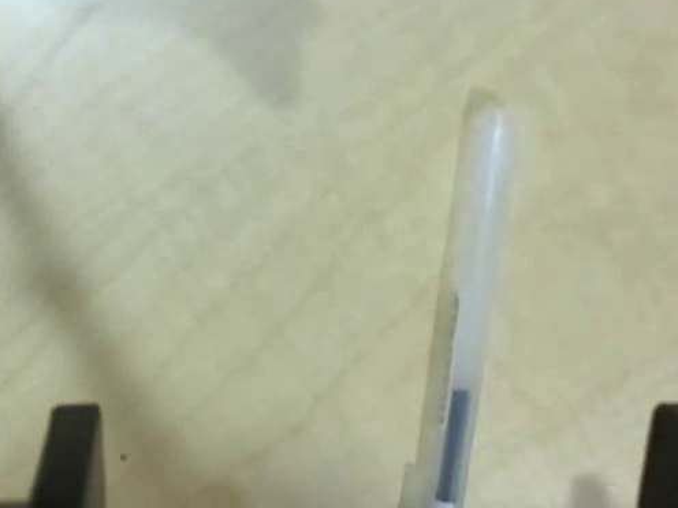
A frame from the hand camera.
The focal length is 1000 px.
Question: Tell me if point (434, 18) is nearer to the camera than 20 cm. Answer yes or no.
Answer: no

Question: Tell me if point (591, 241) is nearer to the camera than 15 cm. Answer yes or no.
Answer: no

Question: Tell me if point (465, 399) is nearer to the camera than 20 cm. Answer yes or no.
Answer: no

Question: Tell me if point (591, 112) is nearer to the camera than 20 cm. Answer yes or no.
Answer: no

